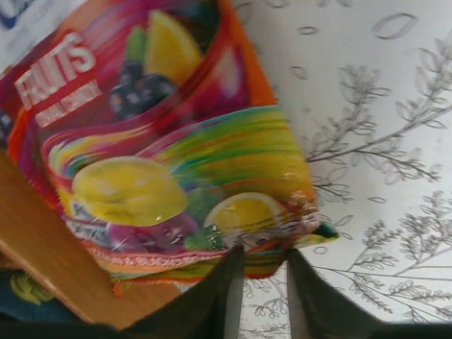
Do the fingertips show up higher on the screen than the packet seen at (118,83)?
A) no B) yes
A)
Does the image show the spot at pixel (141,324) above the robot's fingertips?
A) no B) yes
A)
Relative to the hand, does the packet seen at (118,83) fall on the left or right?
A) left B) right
A)
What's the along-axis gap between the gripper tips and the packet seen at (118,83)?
0.7 in
